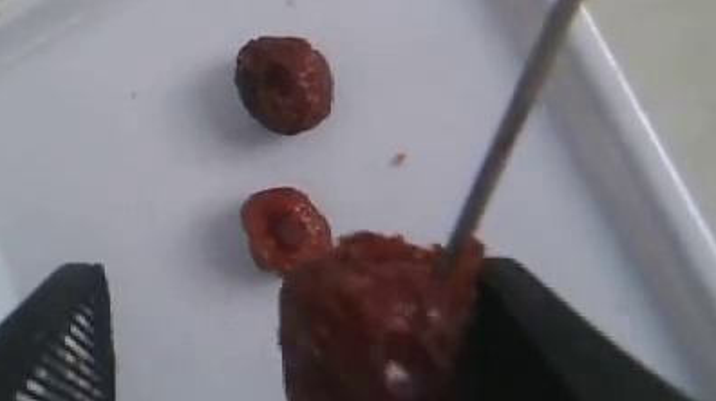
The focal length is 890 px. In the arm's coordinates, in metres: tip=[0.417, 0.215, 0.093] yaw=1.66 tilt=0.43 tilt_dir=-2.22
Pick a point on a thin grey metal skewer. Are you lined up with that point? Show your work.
Thin grey metal skewer: at (565, 6)
Where the gripper would land: (290, 328)
Error right in the image ≈ 0.034 m
Error up in the image ≈ 0.045 m
Image right, in the arm's axes = (cos(yaw), sin(yaw)) = (cos(1.66), sin(1.66)) = (-0.089, 0.996)
Image up, in the arm's axes = (-sin(yaw), cos(yaw)) = (-0.996, -0.089)
Move = error right × image right + error up × image up = 0.034 × (-0.089, 0.996) + 0.045 × (-0.996, -0.089) = (-0.048, 0.030) m
Target = tip + move = (0.417, 0.215) + (-0.048, 0.030) = (0.369, 0.245) m
Distance to move = √((-0.048)² + 0.030²) = 0.057 m
Lined up (within 0.02 m)? 0.057 ≥ 0.02, so no
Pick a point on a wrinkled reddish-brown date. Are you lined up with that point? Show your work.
Wrinkled reddish-brown date: at (373, 326)
Where the gripper would land: (290, 328)
Error right in the image ≈ 0.014 m
Error up in the image ≈ 0.006 m
Image right, in the arm's axes = (cos(yaw), sin(yaw)) = (cos(1.66), sin(1.66)) = (-0.089, 0.996)
Image up, in the arm's axes = (-sin(yaw), cos(yaw)) = (-0.996, -0.089)
Move = error right × image right + error up × image up = 0.014 × (-0.089, 0.996) + 0.006 × (-0.996, -0.089) = (-0.007, 0.013) m
Target = tip + move = (0.417, 0.215) + (-0.007, 0.013) = (0.410, 0.228) m
Distance to move = √((-0.007)² + 0.013²) = 0.015 m
Lined up (within 0.02 m)? 0.015 < 0.02, so yes
